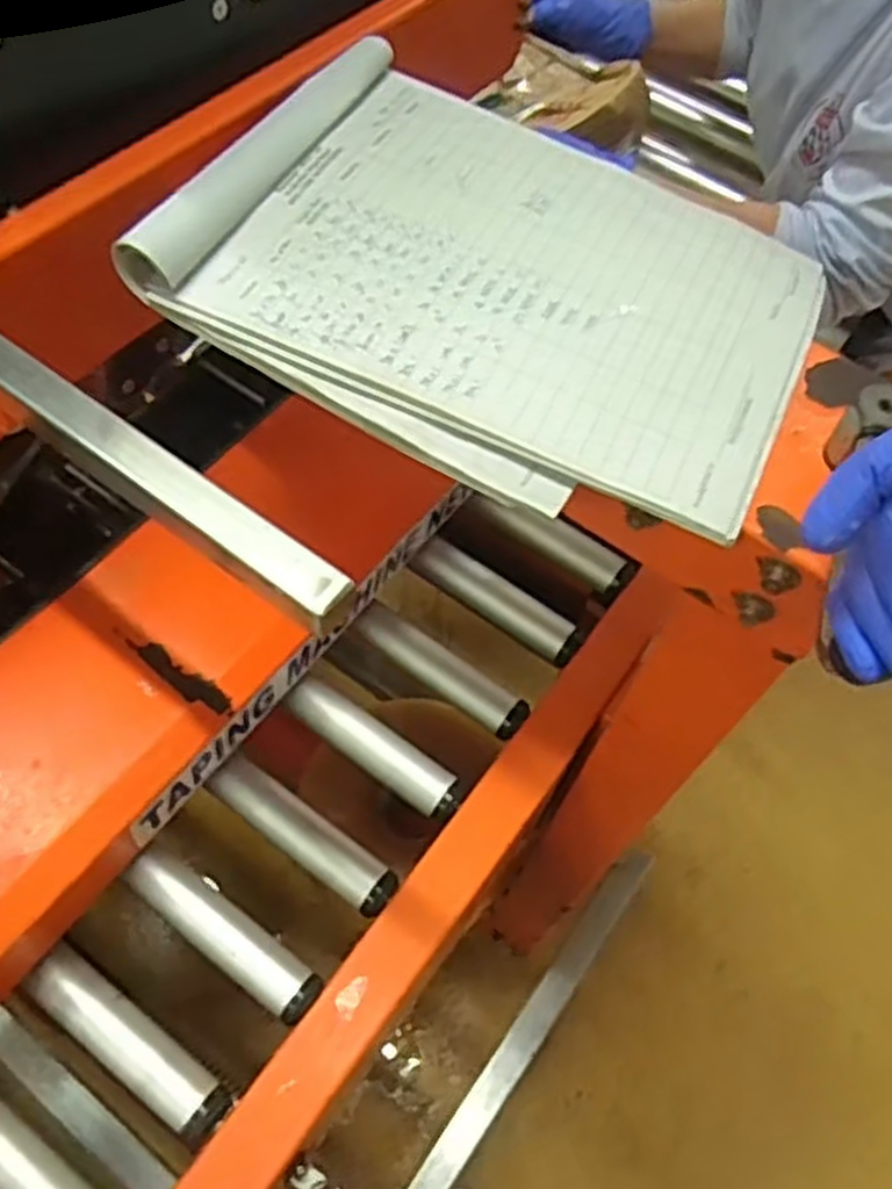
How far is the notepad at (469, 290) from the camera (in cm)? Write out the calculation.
Opposite edges: (132, 225), (736, 538)
True size ≈ 32.6 cm
Size in the image = √((736 - 132)² + (538 - 225)²) = 680 px
Focal length ≈ 920 px
Depth = focal length · true size / size in the image = 920 · 32.6 / 680 = 44.1 cm
